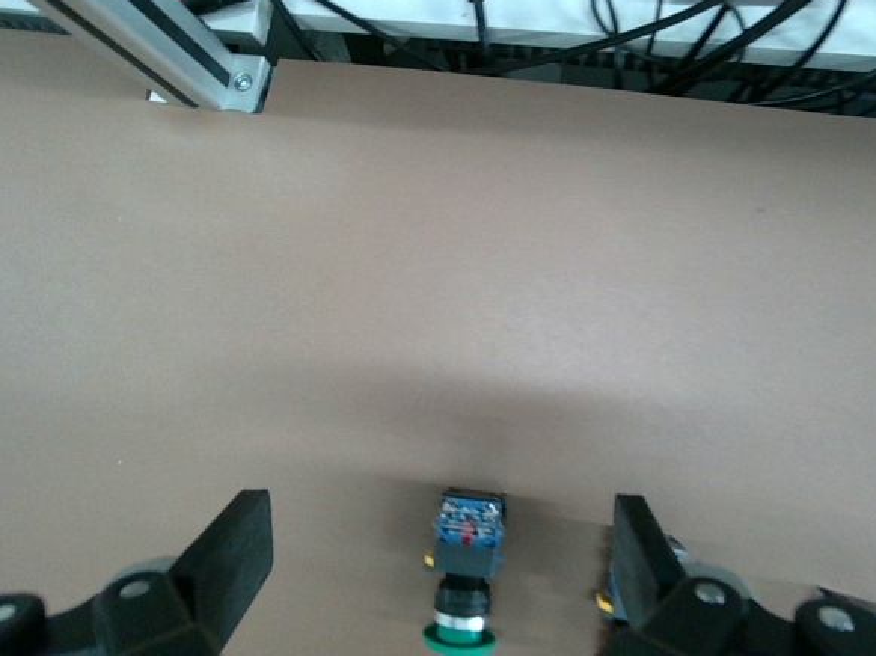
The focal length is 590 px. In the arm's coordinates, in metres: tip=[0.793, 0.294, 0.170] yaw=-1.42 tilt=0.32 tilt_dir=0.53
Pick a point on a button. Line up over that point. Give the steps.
Button: at (463, 572)
Where the gripper would land: (501, 453)
Error right in the picture ≈ -0.019 m
Error up in the picture ≈ -0.057 m
Picture right, in the arm's axes = (cos(yaw), sin(yaw)) = (cos(-1.42), sin(-1.42)) = (0.150, -0.989)
Picture up, in the arm's axes = (-sin(yaw), cos(yaw)) = (0.989, 0.150)
Move = error right × picture right + error up × picture up = -0.019 × (0.150, -0.989) + (-0.057) × (0.989, 0.150) = (-0.059, 0.010) m
Target = tip + move = (0.793, 0.294) + (-0.059, 0.010) = (0.734, 0.304) m
Distance to move = √((-0.059)² + 0.010²) = 0.060 m
Lined up before moving (within 0.02 m)? 0.060 ≥ 0.02, so no
